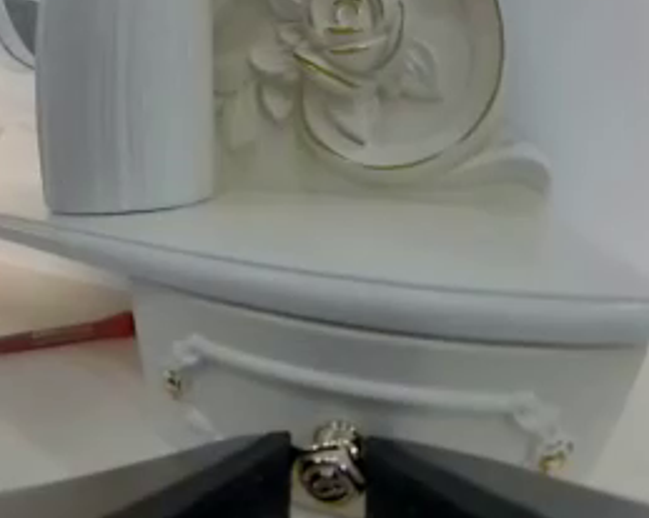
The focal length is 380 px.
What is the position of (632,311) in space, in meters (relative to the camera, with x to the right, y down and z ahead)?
(0.079, 0.014, 0.080)

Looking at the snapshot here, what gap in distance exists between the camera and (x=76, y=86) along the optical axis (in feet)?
0.46

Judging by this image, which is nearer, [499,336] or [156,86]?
[499,336]

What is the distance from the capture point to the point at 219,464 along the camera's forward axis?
8.3 cm

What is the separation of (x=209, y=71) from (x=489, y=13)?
0.15 metres

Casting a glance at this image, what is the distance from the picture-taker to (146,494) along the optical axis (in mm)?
63

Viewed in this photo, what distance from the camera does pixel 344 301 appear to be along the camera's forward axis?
94 millimetres

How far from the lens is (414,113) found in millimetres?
190

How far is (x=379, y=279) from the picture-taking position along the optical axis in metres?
0.09

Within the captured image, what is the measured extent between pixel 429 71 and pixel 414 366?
0.500ft

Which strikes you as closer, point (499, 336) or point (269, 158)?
point (499, 336)

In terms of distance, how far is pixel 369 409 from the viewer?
0.355 feet

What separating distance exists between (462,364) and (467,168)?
12.7cm

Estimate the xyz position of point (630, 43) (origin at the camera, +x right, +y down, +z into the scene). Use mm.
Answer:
(172, -123, 160)

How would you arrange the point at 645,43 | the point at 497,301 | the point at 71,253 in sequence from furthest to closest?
the point at 645,43 > the point at 71,253 > the point at 497,301

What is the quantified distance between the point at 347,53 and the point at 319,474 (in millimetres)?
187

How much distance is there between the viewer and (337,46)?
18.0 centimetres

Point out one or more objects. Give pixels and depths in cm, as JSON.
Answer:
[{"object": "small metal knob", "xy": [334, 466], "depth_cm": 10.1}]
